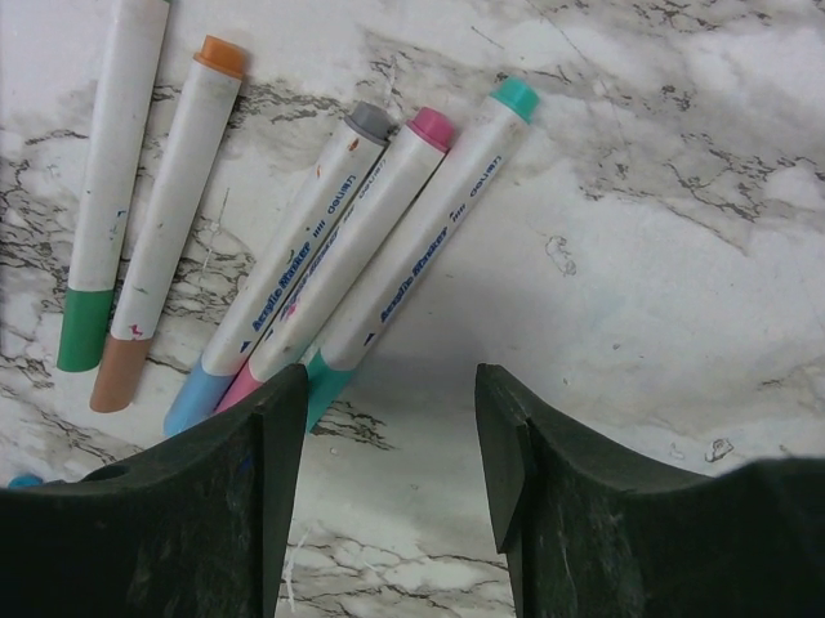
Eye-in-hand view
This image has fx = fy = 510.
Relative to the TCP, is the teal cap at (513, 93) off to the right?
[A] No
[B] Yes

[B] Yes

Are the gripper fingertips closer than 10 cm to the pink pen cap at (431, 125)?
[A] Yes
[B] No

[A] Yes

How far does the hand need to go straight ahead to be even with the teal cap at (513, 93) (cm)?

4 cm

